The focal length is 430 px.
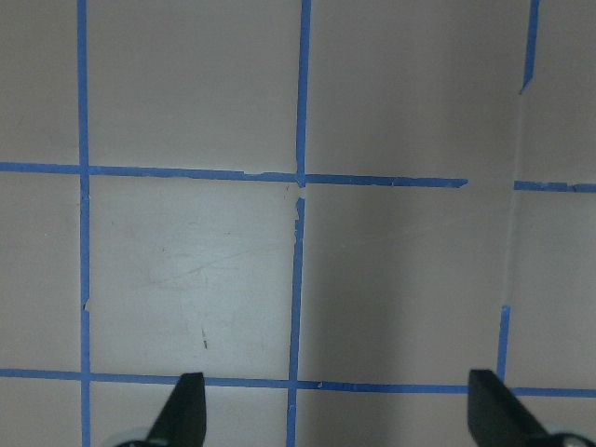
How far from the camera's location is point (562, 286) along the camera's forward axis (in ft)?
1.603

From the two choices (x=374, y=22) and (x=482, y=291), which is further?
(x=482, y=291)

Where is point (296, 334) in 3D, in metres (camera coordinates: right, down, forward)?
(-0.004, 0.125, 0.494)

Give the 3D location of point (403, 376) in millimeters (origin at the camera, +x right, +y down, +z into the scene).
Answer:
(119, 175, 499)

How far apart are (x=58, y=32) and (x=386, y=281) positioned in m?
0.449

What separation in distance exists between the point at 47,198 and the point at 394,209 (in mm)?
385

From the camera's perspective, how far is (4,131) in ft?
1.545

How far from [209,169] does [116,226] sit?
0.404 ft

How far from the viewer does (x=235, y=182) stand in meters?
0.477

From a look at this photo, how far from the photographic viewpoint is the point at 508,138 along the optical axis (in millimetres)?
472

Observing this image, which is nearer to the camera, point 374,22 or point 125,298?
point 374,22

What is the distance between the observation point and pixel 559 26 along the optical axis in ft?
1.511

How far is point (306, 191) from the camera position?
478mm

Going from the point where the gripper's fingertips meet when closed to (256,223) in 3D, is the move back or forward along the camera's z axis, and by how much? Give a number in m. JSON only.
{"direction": "forward", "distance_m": 0.321}

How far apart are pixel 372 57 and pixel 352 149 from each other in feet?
0.328

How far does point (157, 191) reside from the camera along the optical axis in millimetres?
478

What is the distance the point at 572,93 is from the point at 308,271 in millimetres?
347

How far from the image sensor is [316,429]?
0.506 metres

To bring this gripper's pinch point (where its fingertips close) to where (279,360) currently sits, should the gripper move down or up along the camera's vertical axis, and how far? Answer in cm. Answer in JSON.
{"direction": "down", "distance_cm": 9.9}

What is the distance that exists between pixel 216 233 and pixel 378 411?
0.279 m

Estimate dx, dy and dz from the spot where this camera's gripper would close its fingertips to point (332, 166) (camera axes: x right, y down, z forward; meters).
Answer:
(0.023, -0.122, 0.315)

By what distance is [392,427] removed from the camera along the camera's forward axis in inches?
19.91

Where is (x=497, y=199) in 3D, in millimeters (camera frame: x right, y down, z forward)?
(219, -28, 479)

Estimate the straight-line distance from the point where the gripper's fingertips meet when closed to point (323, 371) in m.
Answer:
0.356
